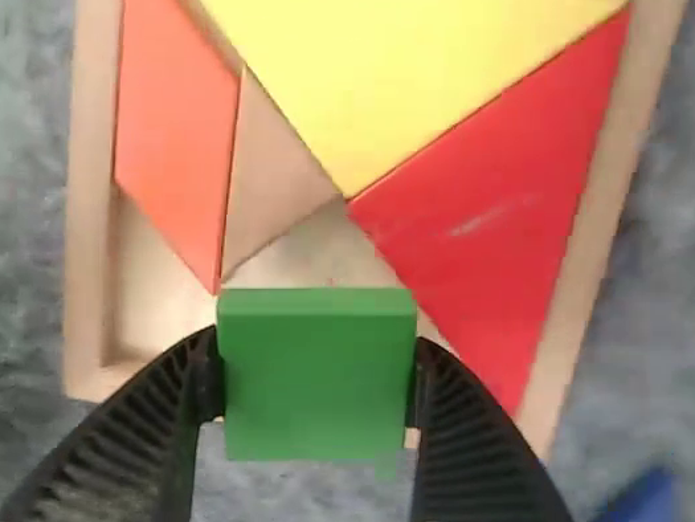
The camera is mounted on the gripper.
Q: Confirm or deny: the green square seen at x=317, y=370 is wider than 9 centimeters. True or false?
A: false
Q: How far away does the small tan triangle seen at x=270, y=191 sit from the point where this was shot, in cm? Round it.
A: 14 centimeters
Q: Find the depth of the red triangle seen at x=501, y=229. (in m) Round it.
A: 0.13 meters
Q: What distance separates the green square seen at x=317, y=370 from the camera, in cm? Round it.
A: 12 centimeters
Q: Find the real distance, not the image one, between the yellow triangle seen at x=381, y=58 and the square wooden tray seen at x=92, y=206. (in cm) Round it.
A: 7 centimeters
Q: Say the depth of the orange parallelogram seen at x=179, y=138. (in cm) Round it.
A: 13 centimeters
